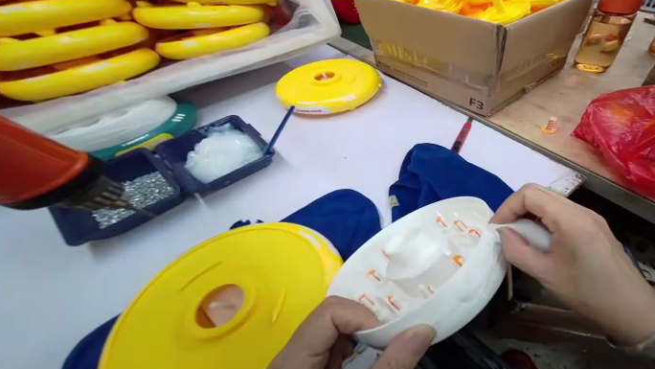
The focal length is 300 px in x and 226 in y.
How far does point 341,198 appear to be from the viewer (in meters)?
0.43

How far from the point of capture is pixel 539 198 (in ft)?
0.58

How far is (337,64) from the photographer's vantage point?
1.774 feet

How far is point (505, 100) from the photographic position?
39.5 cm

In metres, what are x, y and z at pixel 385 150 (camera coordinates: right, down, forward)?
(0.079, -0.062, 0.453)

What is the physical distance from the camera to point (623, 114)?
0.26 meters

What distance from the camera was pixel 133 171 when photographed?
21.25 inches

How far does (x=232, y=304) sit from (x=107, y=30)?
511 mm

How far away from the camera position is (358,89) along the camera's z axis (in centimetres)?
51.1

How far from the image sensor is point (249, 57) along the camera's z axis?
52.4 cm

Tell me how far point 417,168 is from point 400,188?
40 millimetres

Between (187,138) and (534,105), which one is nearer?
(534,105)

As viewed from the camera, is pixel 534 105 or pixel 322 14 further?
pixel 322 14

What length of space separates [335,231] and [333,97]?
0.949 feet

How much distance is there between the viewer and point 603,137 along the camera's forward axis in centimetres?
26.7

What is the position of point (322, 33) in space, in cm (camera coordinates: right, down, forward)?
(-2.4, -36.5, 53.5)

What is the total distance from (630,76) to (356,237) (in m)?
0.60

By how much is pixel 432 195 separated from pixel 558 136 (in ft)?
0.74

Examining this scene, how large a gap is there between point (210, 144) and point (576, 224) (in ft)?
1.56

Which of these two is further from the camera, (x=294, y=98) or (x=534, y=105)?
(x=294, y=98)

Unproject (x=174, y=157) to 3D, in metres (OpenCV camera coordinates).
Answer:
(-0.194, -0.056, 0.510)
